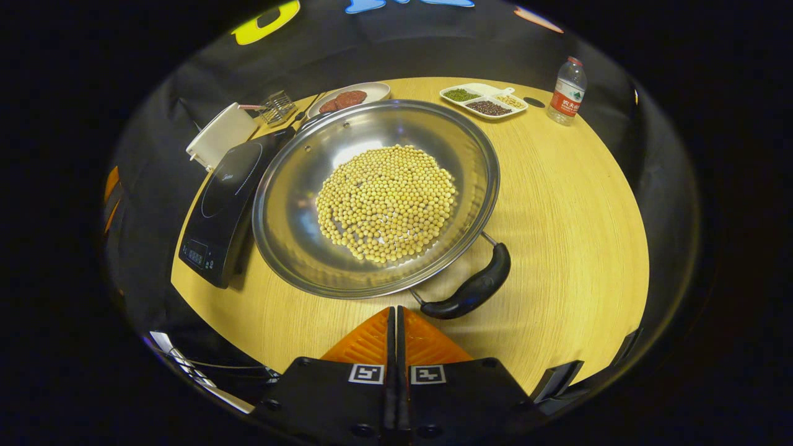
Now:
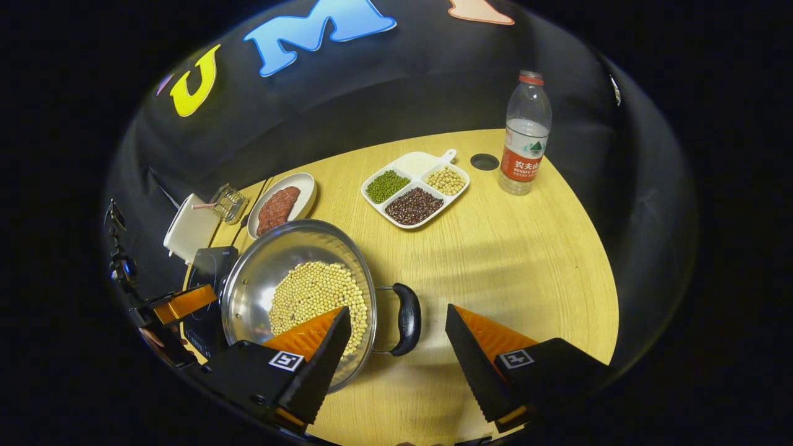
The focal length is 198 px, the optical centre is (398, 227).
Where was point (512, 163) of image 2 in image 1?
[560, 100]
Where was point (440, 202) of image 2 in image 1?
[509, 110]
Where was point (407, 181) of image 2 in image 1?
[479, 96]
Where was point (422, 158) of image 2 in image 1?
[487, 87]
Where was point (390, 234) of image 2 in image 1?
hidden
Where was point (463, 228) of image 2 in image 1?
[528, 130]
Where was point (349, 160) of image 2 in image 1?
[415, 82]
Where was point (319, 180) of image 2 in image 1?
[386, 91]
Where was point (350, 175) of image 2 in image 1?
[420, 89]
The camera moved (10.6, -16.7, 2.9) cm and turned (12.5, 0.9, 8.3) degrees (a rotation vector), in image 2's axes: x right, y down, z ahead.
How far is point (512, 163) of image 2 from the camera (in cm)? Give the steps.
In image 1: (560, 100)
Lens distortion: too large to triangulate
Depth by eye ~ 23.4 cm
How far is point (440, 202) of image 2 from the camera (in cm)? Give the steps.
In image 1: (509, 110)
Lens distortion: too large to triangulate
Depth by eye ~ 29.0 cm
